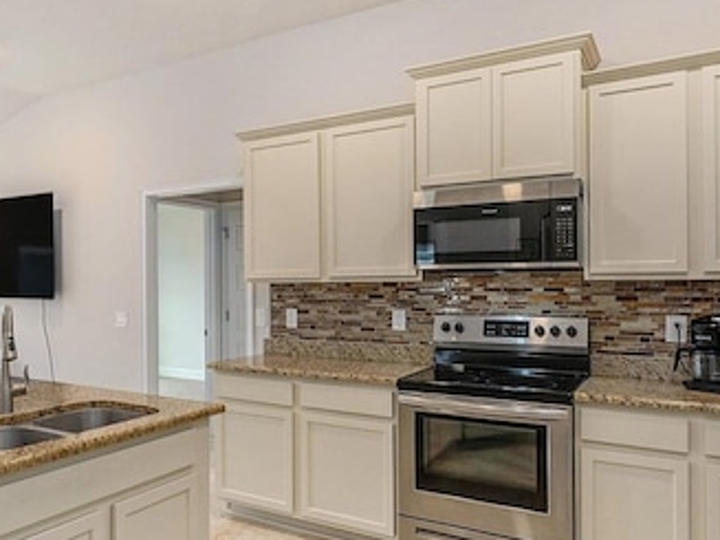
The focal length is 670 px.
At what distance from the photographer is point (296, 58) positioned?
13.5ft

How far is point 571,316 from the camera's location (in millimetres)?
3423

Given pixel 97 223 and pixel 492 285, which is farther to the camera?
pixel 97 223

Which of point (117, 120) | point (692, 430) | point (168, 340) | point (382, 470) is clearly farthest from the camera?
point (168, 340)

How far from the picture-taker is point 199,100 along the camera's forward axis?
174 inches

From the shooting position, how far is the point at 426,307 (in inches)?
147

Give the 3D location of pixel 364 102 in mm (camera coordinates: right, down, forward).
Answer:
(-2, -964, 3941)

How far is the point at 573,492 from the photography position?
2.86m

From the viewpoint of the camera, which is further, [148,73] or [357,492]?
[148,73]

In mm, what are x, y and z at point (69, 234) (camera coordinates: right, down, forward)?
(-2290, -283, 4941)

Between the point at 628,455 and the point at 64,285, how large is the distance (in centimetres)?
402

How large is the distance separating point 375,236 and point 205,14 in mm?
1649

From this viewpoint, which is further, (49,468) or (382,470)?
(382,470)

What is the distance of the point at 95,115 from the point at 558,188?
3.43 m

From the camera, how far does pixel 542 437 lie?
2.89 m

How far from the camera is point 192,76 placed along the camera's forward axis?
444 centimetres

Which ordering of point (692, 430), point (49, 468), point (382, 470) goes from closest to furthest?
point (49, 468) → point (692, 430) → point (382, 470)

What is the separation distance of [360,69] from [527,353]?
6.01 feet

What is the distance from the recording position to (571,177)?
3066 millimetres

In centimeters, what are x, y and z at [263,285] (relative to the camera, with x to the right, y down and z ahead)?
(-64, 10, 425)

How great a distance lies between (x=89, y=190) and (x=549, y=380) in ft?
11.6

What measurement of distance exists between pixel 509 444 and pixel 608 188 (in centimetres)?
115

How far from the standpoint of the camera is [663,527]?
9.01 feet
